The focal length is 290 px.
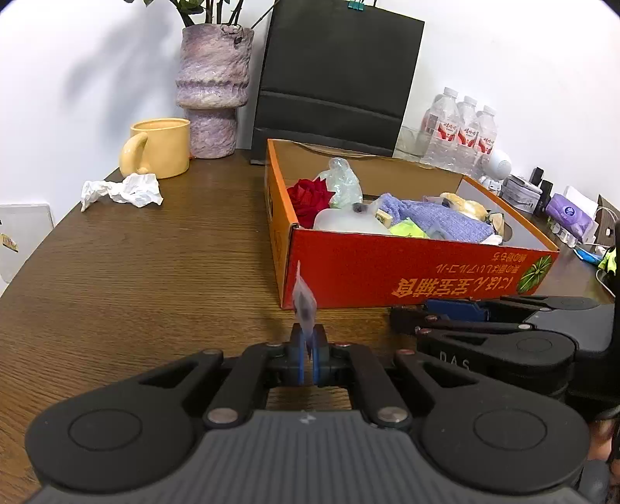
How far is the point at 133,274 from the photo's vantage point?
214 millimetres

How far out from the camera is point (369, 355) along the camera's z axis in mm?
93

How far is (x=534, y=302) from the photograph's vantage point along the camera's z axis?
160 mm

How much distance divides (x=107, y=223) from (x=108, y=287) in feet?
0.365

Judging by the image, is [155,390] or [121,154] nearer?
[155,390]

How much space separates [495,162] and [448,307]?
0.606m

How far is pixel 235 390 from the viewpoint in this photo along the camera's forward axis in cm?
6.8

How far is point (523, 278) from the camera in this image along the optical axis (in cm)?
25.6

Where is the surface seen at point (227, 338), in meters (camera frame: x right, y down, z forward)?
(-0.055, 0.053, 0.186)

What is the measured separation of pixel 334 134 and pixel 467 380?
1.555ft

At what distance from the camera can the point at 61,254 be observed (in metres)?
0.212

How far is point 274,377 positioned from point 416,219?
0.900 ft

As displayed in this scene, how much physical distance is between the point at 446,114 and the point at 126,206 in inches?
24.77

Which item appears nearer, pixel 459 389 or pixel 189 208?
pixel 459 389

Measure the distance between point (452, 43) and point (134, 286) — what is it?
2.436ft

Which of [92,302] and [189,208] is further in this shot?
[189,208]

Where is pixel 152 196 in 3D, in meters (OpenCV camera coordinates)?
(-0.181, -0.073, 0.296)

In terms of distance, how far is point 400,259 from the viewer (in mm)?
195

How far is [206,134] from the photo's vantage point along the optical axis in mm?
443

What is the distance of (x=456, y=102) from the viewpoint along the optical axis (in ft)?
1.809

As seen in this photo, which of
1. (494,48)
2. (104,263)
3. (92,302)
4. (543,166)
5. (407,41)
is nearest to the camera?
(92,302)

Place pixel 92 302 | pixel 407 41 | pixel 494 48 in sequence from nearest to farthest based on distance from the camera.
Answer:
pixel 92 302
pixel 407 41
pixel 494 48

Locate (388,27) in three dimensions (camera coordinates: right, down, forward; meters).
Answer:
(0.137, -0.397, 0.364)
